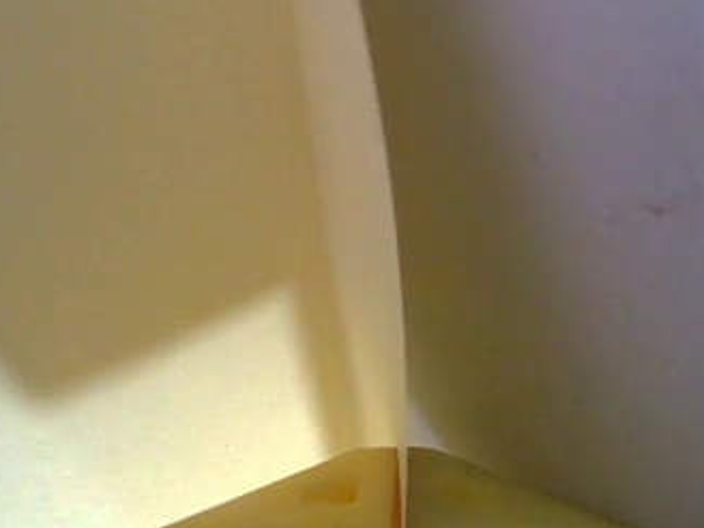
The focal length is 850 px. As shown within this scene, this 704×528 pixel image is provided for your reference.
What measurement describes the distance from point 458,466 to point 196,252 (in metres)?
0.040

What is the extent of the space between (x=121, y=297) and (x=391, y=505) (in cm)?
4.7

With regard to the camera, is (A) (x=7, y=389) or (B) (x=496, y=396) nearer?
(B) (x=496, y=396)

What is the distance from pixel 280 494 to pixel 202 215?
0.115 feet

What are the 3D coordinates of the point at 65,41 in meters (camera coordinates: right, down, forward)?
(-0.032, -0.025, 0.094)

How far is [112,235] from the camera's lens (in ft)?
0.339

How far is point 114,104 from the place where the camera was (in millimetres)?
96

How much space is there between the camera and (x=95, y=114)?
0.097 metres

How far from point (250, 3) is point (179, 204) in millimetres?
26

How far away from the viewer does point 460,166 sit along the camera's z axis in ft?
0.236

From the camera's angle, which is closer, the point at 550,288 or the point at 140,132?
the point at 550,288

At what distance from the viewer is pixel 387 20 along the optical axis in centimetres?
7.2

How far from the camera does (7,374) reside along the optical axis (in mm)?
115

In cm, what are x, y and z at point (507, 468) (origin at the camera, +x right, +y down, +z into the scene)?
(1.6, 2.1, 8.7)

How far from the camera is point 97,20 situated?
9.2cm

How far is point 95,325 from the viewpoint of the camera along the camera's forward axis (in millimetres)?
109

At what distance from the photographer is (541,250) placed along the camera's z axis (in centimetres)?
6.9

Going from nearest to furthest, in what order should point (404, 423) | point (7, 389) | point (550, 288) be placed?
point (550, 288), point (404, 423), point (7, 389)

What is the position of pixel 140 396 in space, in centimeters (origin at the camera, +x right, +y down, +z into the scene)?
(-2.7, 1.7, 11.3)

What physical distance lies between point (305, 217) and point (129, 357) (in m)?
0.031

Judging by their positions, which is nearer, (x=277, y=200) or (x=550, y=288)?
(x=550, y=288)

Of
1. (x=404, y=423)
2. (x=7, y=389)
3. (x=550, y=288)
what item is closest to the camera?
(x=550, y=288)

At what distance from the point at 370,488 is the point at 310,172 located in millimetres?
35
